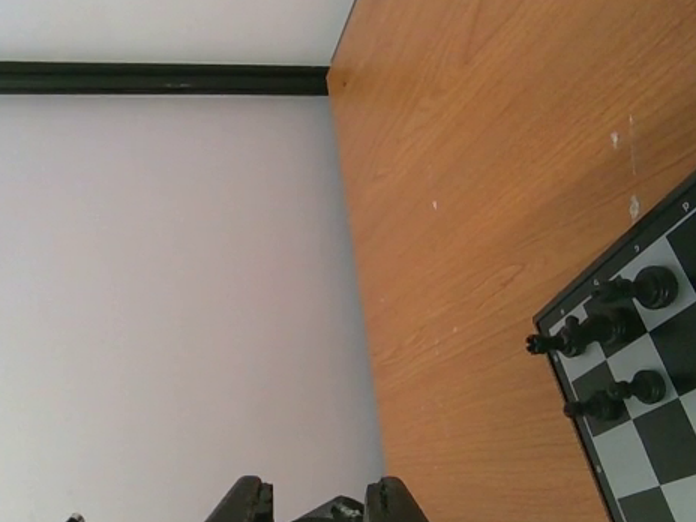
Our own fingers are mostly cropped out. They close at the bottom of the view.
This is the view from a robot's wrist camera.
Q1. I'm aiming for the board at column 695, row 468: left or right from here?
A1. right

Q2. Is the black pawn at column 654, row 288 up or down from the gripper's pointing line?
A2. down

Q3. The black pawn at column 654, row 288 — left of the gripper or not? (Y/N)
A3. N

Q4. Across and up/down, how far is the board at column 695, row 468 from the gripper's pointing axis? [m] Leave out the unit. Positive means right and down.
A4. [0.159, 0.105]

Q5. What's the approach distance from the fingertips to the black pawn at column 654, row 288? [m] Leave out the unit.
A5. 0.157

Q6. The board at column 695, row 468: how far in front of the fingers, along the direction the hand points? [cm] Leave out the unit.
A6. 11.9

